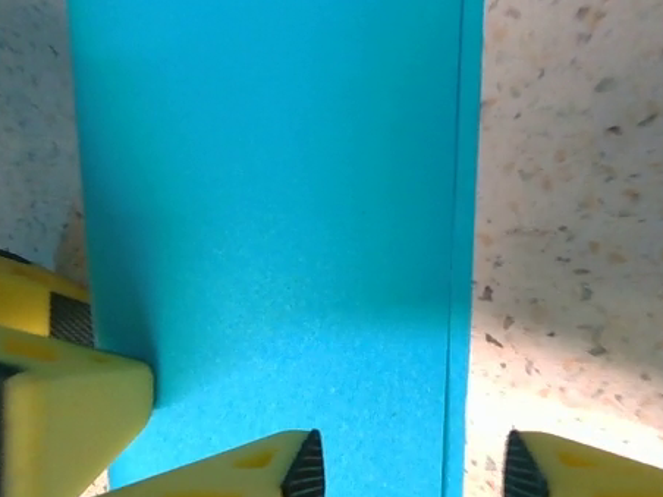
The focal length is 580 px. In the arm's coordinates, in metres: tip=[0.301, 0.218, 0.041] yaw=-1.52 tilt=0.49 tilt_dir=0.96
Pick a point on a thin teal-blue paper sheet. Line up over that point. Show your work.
Thin teal-blue paper sheet: at (277, 90)
Spot straight below the gripper: (474, 382)
Offset right in the picture ≈ -0.041 m
Offset up in the picture ≈ 0.062 m
Picture right, in the arm's axes = (cos(yaw), sin(yaw)) = (cos(-1.52), sin(-1.52)) = (0.051, -0.999)
Picture up, in the arm's axes = (-sin(yaw), cos(yaw)) = (0.999, 0.051)
Move = offset right × picture right + offset up × picture up = -0.041 × (0.051, -0.999) + 0.062 × (0.999, 0.051) = (0.060, 0.044) m
New position = tip + move = (0.301, 0.218) + (0.060, 0.044) = (0.361, 0.262) m
Distance to move = √(0.060² + 0.044²) = 0.074 m
Lined up already (within 0.02 m)? 0.074 ≥ 0.02, so no
